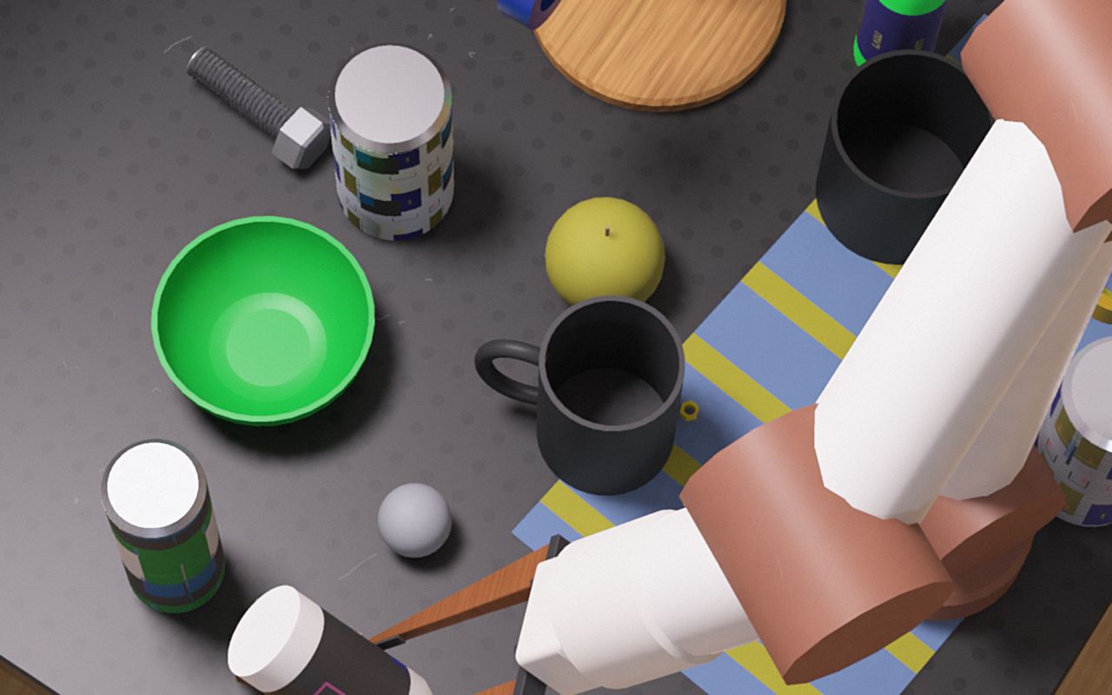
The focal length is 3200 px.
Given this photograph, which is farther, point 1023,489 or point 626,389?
point 626,389

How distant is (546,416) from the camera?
1.70 m

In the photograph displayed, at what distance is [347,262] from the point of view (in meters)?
1.75

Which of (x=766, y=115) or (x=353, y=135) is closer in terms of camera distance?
(x=353, y=135)

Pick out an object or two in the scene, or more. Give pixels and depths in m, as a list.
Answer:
- ball (414, 519): 1.702 m
- bowl (263, 321): 1.781 m

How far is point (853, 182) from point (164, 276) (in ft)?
1.24

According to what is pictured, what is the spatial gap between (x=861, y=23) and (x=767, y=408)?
0.757ft

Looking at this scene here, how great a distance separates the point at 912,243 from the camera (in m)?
1.78

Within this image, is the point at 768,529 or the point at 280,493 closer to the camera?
the point at 768,529

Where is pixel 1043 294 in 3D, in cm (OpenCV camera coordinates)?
(19.1, -2.1, 124.9)

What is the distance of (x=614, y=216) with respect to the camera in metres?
1.75

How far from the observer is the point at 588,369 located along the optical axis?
1772 mm

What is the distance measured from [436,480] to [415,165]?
175 mm

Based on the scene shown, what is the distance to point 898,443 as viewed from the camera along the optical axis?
4.116 ft

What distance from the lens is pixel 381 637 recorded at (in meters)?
1.48

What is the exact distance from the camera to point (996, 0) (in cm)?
187.2

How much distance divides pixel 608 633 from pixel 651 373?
1.439 feet

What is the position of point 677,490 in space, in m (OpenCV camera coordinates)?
(0.066, 0.078, 1.752)
